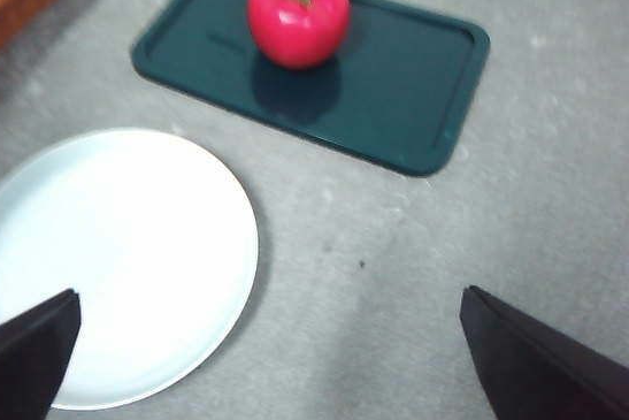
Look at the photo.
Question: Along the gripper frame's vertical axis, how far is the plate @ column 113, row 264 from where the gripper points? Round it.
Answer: down by 10 cm

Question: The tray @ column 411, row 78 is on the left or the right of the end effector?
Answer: right

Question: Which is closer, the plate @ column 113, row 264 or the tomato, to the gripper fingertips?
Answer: the plate

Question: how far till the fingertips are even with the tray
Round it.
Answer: 31 cm

